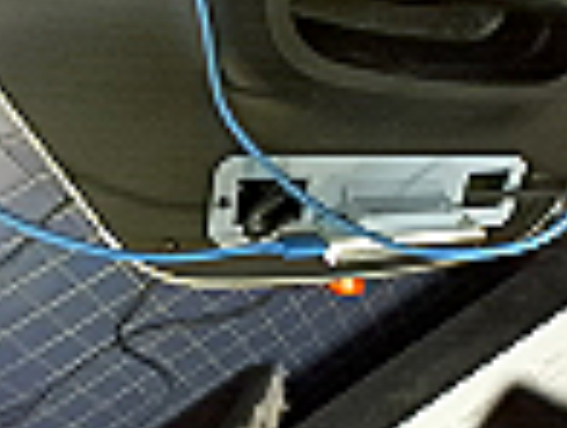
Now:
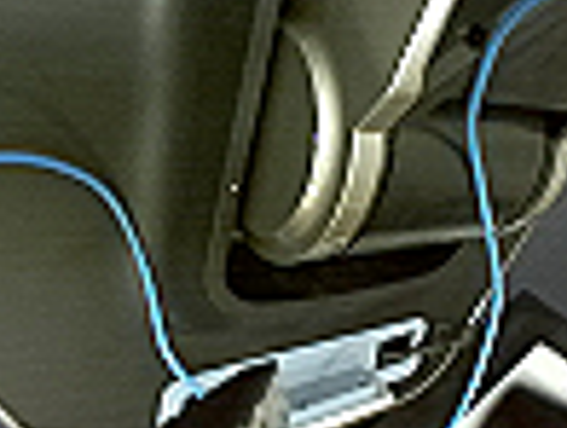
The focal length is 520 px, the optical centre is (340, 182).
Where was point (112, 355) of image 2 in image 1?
[162, 101]
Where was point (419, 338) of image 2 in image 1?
[515, 182]
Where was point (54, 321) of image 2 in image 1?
[96, 36]
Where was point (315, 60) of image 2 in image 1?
out of view
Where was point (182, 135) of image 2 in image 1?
out of view
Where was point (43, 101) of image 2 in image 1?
out of view
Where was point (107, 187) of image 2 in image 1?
out of view
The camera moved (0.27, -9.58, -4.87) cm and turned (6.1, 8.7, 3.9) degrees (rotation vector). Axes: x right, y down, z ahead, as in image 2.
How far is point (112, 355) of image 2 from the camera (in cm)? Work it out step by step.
Match in image 1: (162, 101)
Lens distortion: small
With the camera's turn undone = (162, 101) rotated by (-6.1, -8.7, -3.9) degrees = (67, 169)
Shift in y = 169 - 355 = -186 px
Pixels from centre = 169 - 182 = -13 px
Depth = (focal length · move down - pixels from centre · move ahead) / shift = (520 · (-9.58) - (-13) · (-4.87)) / (-186) = (-4981.6 - 63.31) / (-186) = -5044.91 / (-186) = 27.1 cm
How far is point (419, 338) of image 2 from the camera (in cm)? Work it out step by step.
Match in image 1: (515, 182)
Lens distortion: small
With the camera's turn undone = (515, 182) rotated by (-6.1, -8.7, -3.9) degrees = (433, 228)
Shift in y = 228 - 338 = -110 px
Pixels from centre = 228 - 182 = 46 px
Depth = (focal length · move down - pixels from centre · move ahead) / shift = (520 · (-9.58) - 46 · (-4.87)) / (-110) = (-4981.6 - (-224.02)) / (-110) = -4757.58 / (-110) = 43.3 cm
